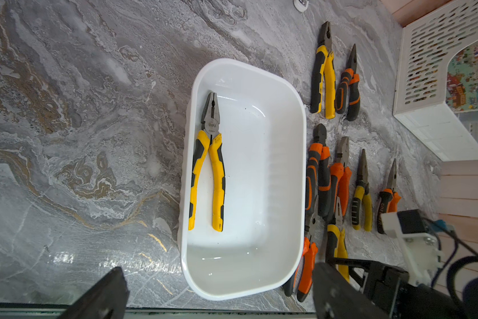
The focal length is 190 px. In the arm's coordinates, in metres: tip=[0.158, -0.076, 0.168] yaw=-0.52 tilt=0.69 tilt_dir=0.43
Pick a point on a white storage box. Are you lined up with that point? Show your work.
White storage box: pixel (238, 262)
Spot straight below the gripper: (164, 215)
Error right in the image ≈ 0.096 m
Error up in the image ≈ -0.064 m
Image right, in the arm's axes = (cos(yaw), sin(yaw)) = (cos(-0.52), sin(-0.52)) = (0.868, -0.497)
Image up, in the arm's axes = (-sin(yaw), cos(yaw)) = (0.497, 0.868)
Move = error right × image right + error up × image up = 0.096 × (0.868, -0.497) + (-0.064) × (0.497, 0.868) = (0.052, -0.103) m
Goal = tip + move = (0.158, -0.076) + (0.052, -0.103) = (0.210, -0.179) m
Distance to move = √(0.052² + (-0.103)²) = 0.115 m
Lined up (within 0.02 m)? 0.115 ≥ 0.02, so no
